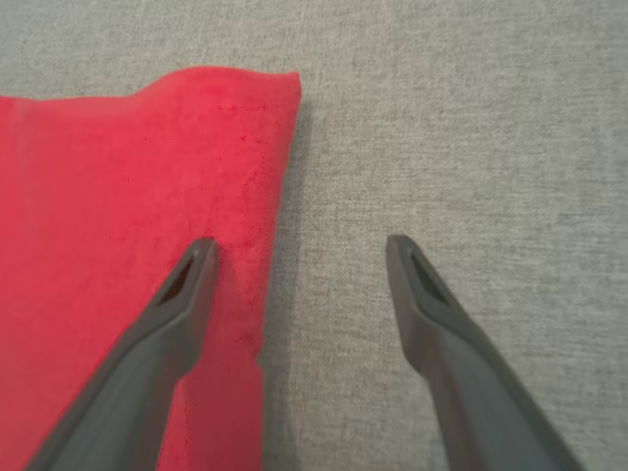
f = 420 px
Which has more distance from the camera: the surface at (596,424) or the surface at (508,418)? The surface at (596,424).
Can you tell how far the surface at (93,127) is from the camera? About 14.0cm.
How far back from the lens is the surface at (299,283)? About 13.2cm.
